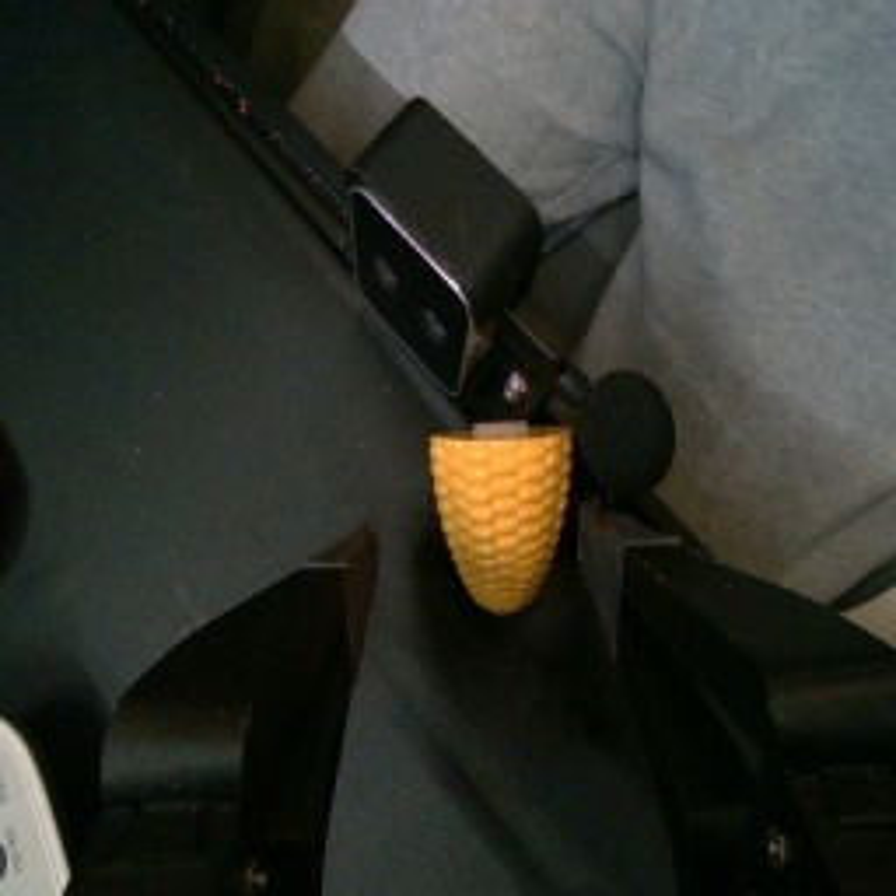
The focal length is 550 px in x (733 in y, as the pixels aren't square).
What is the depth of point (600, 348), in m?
0.376
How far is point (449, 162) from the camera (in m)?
0.134
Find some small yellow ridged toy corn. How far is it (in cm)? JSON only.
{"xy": [502, 519], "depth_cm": 13.5}
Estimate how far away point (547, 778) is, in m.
0.161
